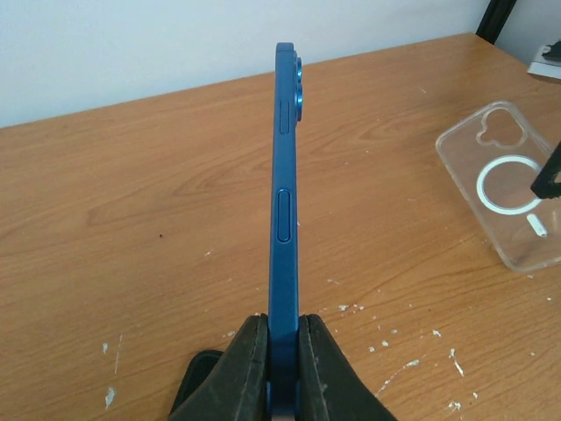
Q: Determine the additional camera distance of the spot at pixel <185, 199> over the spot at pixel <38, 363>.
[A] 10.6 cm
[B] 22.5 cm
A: A
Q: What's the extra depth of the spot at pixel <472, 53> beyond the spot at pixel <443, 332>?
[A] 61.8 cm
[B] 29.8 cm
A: B
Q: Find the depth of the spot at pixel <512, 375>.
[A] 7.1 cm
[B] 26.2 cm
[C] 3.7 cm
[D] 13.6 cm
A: B
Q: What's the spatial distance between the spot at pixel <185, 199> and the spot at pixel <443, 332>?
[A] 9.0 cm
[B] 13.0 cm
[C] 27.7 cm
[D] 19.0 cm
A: C
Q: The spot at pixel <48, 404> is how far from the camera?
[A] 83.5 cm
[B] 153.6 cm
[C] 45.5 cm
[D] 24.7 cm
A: D
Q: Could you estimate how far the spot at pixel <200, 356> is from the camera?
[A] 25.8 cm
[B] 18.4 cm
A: A
